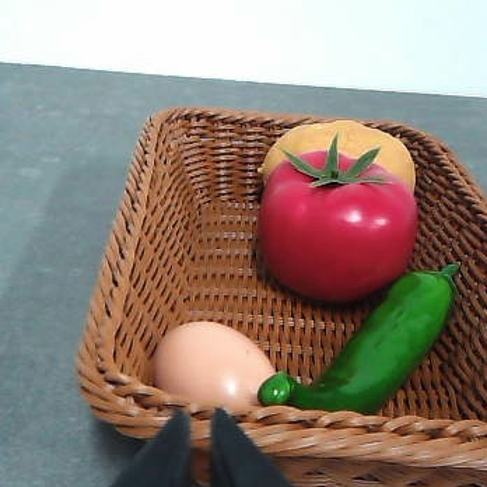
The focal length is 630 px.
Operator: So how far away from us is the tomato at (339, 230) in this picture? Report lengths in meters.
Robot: Around 0.303 m
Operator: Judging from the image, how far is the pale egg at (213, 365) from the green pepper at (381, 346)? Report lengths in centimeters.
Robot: Around 8.1 cm
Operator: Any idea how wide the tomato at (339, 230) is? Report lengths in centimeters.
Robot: Around 7.9 cm
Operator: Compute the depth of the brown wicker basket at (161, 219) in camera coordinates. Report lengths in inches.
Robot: Around 13.3 in
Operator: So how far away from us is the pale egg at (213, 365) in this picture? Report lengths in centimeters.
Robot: Around 24.1 cm
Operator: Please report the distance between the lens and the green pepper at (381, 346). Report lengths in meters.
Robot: Around 0.276 m
